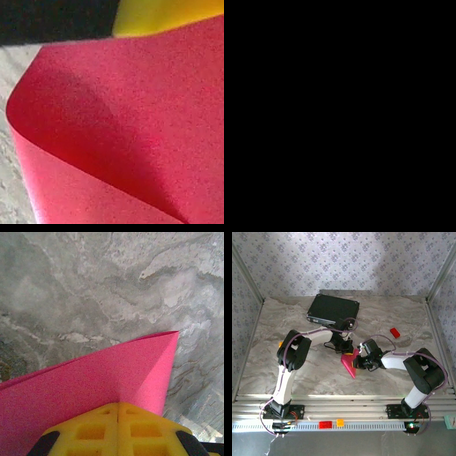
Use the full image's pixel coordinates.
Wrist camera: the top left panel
Please estimate how far the point at 85,207 lies from the point at 25,165. I need it in centimeters. Answer: around 2.5 cm
whats closer to the camera the point at 25,218 or the point at 66,199 Answer: the point at 66,199
How much depth separates the point at 173,185 from the point at 85,207 (centimeters)? Answer: around 2.1 cm
Guess how far the point at 77,68 is from the lens. I need it in centimeters. Answer: around 11.6 cm
In this picture, how far from the camera is the point at 25,165 (centimeters)? Answer: around 13.3 cm
Estimate the distance between the camera and the point at 217,3. I need it in centimeters. Answer: around 5.8 cm
